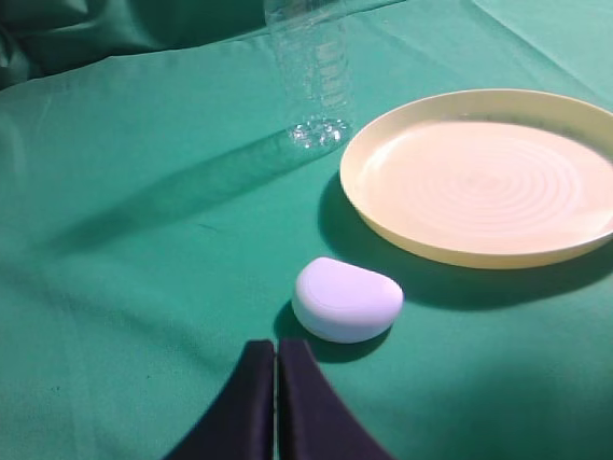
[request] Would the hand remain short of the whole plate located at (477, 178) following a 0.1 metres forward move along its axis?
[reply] Yes.
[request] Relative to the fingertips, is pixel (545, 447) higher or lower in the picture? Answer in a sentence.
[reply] In the picture, pixel (545, 447) appears lower than the fingertips.
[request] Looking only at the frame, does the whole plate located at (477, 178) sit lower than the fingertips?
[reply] No.
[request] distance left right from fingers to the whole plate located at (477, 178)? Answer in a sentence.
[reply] The lateral shift required before the jaws line up with the whole plate located at (477, 178) is 0.137 metres to the right.
